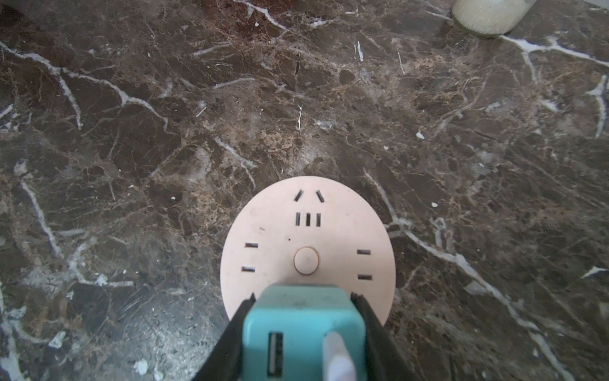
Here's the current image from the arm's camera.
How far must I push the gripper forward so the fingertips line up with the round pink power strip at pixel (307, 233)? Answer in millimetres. 41 millimeters.
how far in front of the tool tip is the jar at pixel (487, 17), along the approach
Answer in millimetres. 187 millimeters more.
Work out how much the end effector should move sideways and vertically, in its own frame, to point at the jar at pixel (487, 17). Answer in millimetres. Move the gripper 173 millimeters to the right and 134 millimeters up.
